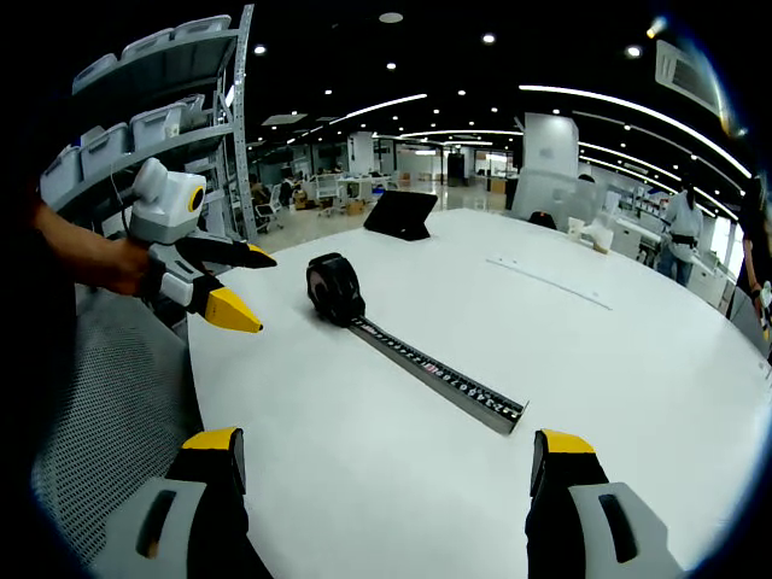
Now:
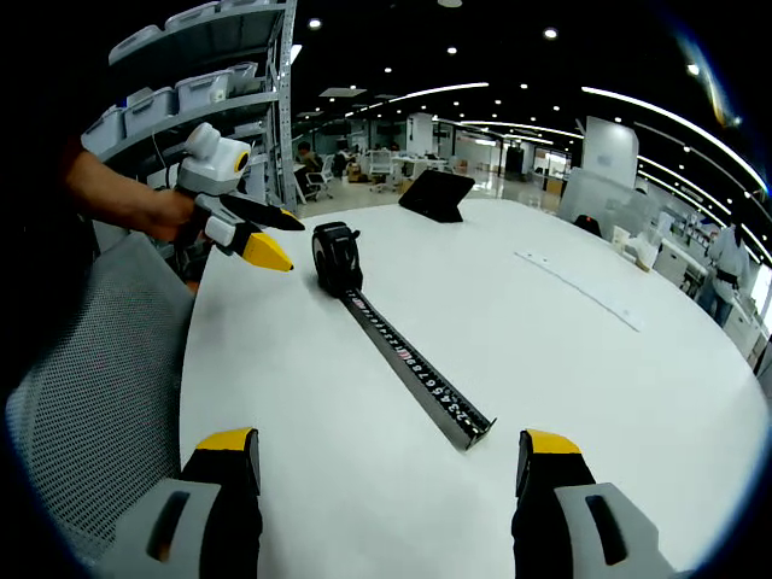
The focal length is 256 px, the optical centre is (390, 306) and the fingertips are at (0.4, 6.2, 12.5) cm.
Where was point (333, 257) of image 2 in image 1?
[337, 288]
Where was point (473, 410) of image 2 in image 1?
[506, 400]
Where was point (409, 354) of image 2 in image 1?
[435, 366]
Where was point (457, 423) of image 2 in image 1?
[498, 414]
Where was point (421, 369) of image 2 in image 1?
[451, 378]
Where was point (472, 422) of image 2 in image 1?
[509, 410]
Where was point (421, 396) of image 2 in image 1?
[459, 401]
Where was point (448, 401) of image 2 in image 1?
[482, 398]
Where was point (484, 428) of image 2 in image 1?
[520, 412]
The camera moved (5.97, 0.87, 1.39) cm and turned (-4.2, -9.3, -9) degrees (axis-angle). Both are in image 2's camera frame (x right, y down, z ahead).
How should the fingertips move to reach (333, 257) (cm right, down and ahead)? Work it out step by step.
Same point in image 1: (337, 288)
Lens distortion: small
Without the rotation = (337, 288) rotated by (4.2, 9.3, 9) degrees = (384, 265)
Disparity in x = 384 - 333 = 51 px
Pixels from centre = 384 - 390 = -6 px
Depth = (focal length × move right - pixels from centre × move ahead) / disparity = (256 × 5.97 - (-6) × 1.39) / 51 = (1528.32 - (-8.34)) / 51 = 1536.66 / 51 = 30.1 cm
Right of the camera ≈ -6.9 cm
Down from the camera ≈ -6.0 cm
Offset = (right, down, depth) - fingertips = (-6.9, -6.0, 30.1) - (0.4, 6.2, 12.5) = (-7.3, -12.2, 17.6) cm
Between the fingers? no
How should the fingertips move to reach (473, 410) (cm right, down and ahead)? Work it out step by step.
Same point in image 1: (506, 400)
Lens distortion: too large to triangulate
Estimated depth ≈ 17.6 cm
Right of the camera ≈ 6.3 cm
Down from the camera ≈ 7.9 cm
Offset = (right, down, depth) - fingertips = (6.3, 7.9, 17.6) - (0.4, 6.2, 12.5) = (5.9, 1.7, 5.1) cm
Between the fingers? no
